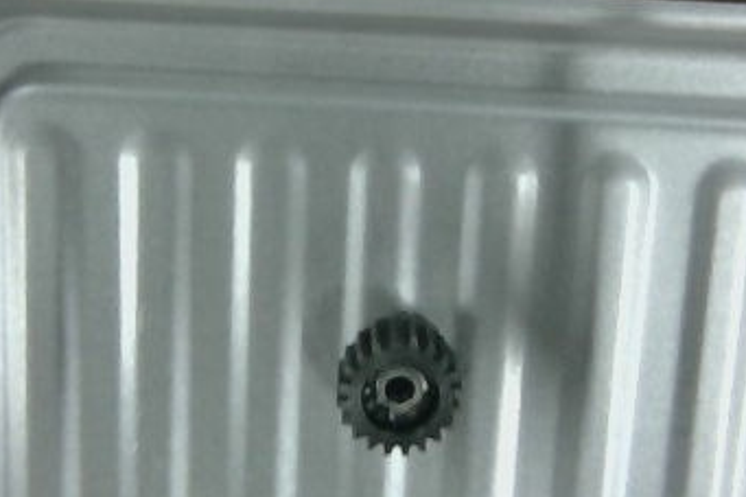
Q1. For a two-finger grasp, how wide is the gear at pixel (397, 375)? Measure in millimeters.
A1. 21 millimeters

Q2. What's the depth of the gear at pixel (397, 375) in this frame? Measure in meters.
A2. 0.176 meters

